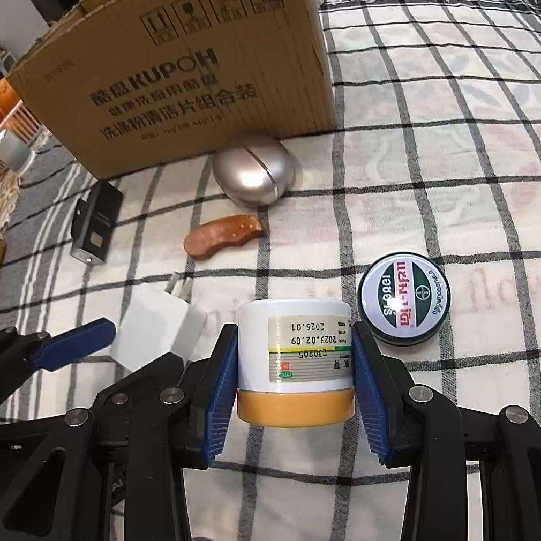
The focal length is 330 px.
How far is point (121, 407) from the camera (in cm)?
7.0
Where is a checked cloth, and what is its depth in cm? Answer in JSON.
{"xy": [498, 143], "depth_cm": 20.1}
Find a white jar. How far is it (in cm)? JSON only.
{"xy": [295, 375], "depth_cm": 9.0}
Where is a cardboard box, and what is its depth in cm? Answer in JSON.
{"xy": [201, 49], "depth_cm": 16.5}
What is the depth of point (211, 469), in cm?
15.1
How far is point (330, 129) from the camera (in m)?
0.239
